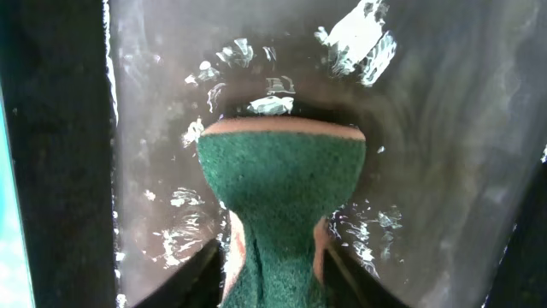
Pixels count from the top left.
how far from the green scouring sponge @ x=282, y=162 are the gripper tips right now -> Approximately 34 millimetres.
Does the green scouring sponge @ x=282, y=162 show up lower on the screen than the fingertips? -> No.
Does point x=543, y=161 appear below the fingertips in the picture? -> No.
